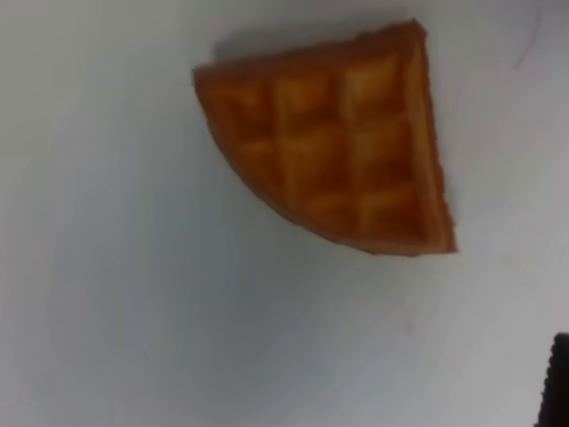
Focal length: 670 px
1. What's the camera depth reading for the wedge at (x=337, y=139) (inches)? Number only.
9.1
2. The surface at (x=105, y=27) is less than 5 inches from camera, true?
no
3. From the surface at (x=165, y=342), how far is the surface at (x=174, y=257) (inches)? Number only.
1.3
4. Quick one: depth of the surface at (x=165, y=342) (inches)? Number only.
10.3
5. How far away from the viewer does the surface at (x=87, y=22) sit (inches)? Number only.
9.7
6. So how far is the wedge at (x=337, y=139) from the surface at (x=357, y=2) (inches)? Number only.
2.0
